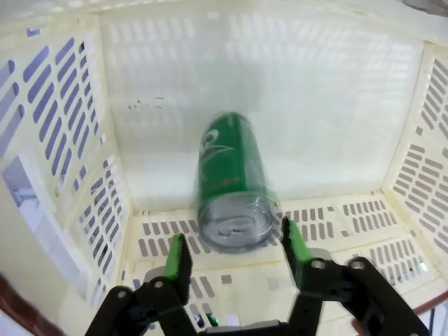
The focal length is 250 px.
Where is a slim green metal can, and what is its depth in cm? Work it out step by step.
Position in the image: (228, 168)
Edge pixels: (198, 190), (263, 174)
Size in the image = √((263 - 198)² + (190 - 174)²) = 67 px
True size ≈ 4.5 cm
Depth = focal length · true size / size in the image = 250 · 4.5 / 67 = 16.8 cm
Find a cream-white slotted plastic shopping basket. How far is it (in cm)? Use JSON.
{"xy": [280, 91], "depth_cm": 24.2}
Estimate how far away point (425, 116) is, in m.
0.24
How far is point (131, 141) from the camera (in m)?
0.26
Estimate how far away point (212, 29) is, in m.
0.20
